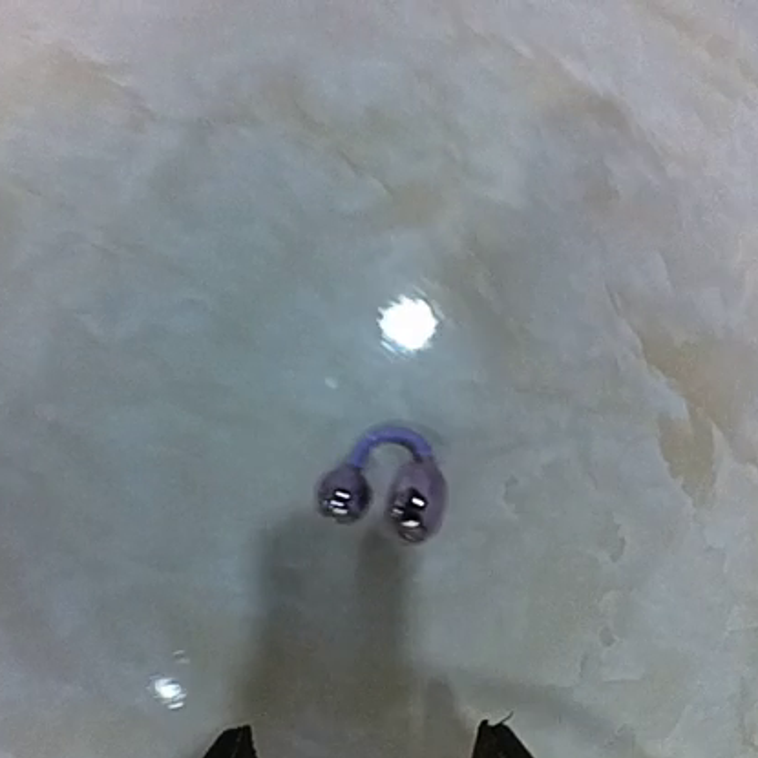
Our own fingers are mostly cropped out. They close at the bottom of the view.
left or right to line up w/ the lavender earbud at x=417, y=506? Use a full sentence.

In this image, the lavender earbud at x=417, y=506 sits on the gripper's right.

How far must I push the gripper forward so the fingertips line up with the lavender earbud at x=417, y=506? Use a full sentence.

In the pointing direction, the distance still to close between the jaws and the lavender earbud at x=417, y=506 is 65 millimeters.

